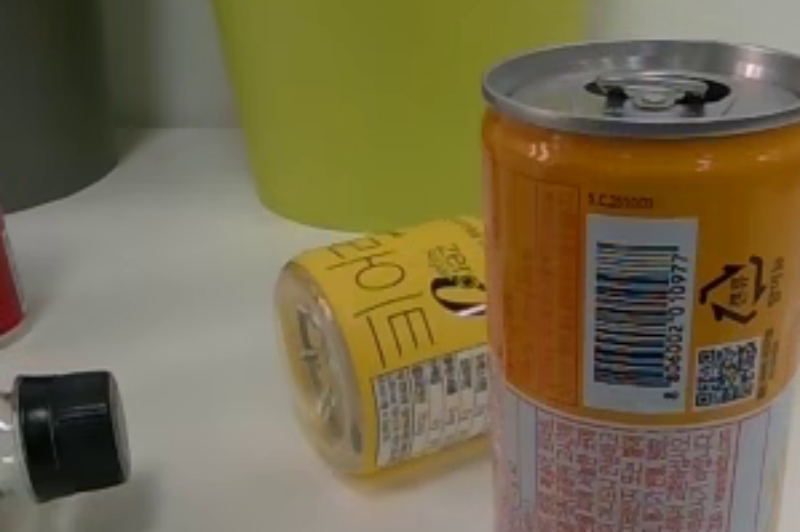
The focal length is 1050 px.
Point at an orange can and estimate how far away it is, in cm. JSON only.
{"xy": [651, 257], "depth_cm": 14.3}
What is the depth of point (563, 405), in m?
0.160
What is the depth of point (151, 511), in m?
0.290
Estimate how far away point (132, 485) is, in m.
0.302
